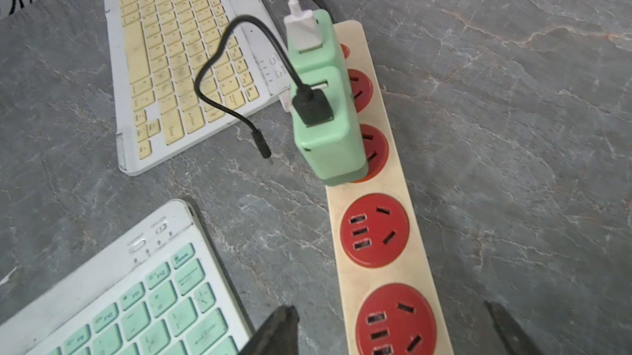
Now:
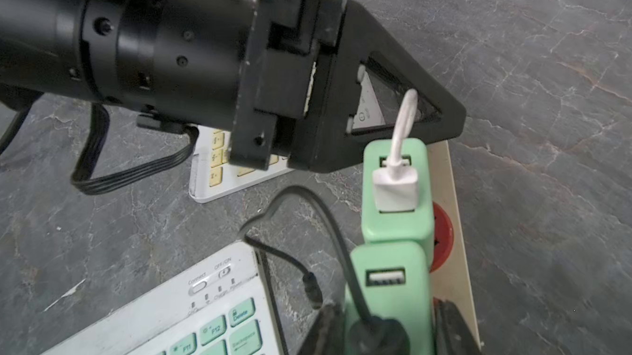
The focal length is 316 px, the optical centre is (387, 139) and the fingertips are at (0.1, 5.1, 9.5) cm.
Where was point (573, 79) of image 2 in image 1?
[451, 22]
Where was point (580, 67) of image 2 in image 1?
[455, 12]
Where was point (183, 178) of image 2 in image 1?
[104, 159]
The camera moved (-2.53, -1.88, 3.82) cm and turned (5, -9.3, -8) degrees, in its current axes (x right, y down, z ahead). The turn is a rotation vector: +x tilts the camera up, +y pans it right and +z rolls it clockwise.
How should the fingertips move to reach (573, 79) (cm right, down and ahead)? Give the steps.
Same point in image 1: (451, 22)
Lens distortion: small
Corrected for the turn = (451, 22) rotated by (-5, 9.3, 8) degrees = (518, 61)
Parallax in x = 518 - 573 = -55 px
Pixels from centre = 518 - 387 = 131 px
Depth = (focal length · move right - pixels from centre · move ahead) / parallax = (316 · (-2.53) - 131 · 3.82) / (-55) = (-799.48 - 500.42) / (-55) = -1299.9 / (-55) = 23.6 cm
Right of the camera ≈ 14.0 cm
Down from the camera ≈ -4.2 cm
Offset = (right, down, depth) - fingertips = (14.0, -4.2, 23.6) - (0.1, 5.1, 9.5) = (13.9, -9.3, 14.1) cm
Between the fingers? no
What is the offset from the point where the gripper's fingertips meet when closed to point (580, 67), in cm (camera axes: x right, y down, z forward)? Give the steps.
Same point in image 1: (455, 12)
Lens distortion: small
Corrected for the turn = (455, 12) rotated by (-5, 9.3, 8) degrees = (524, 52)
Parallax in x = 524 - 580 = -56 px
Pixels from centre = 524 - 387 = 137 px
Depth = (focal length · move right - pixels from centre · move ahead) / parallax = (316 · (-2.53) - 137 · 3.82) / (-56) = (-799.48 - 523.34) / (-56) = -1322.82 / (-56) = 23.6 cm
Right of the camera ≈ 14.4 cm
Down from the camera ≈ -5.0 cm
Offset = (right, down, depth) - fingertips = (14.4, -5.0, 23.6) - (0.1, 5.1, 9.5) = (14.3, -10.1, 14.1) cm
Between the fingers? no
